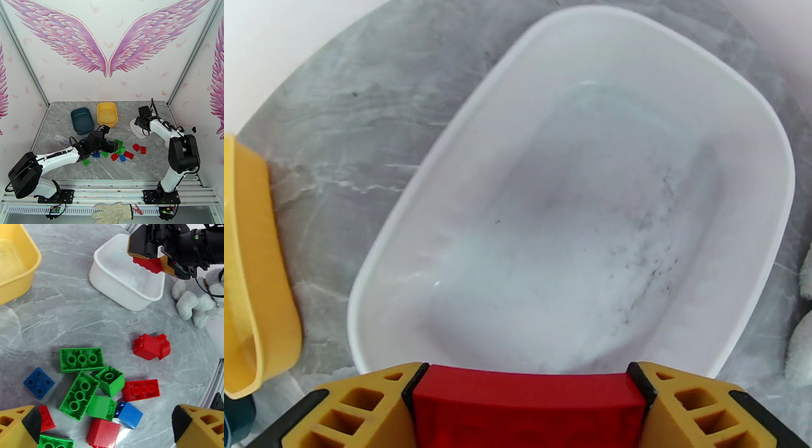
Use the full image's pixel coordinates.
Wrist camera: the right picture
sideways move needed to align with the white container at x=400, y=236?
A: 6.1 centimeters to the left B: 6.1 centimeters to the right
A
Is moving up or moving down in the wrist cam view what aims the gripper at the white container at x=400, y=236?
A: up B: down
A
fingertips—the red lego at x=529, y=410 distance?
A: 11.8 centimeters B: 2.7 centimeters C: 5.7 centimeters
B
